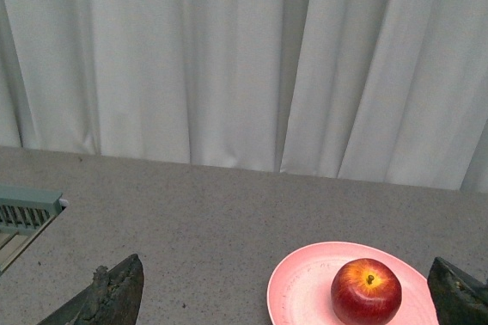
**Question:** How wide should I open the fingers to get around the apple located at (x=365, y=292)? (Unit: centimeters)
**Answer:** About 7.7 centimeters.

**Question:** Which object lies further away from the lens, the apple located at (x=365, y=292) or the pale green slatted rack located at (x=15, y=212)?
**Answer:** The pale green slatted rack.

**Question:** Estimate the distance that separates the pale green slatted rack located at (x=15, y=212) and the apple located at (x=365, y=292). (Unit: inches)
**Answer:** About 24.6 inches.

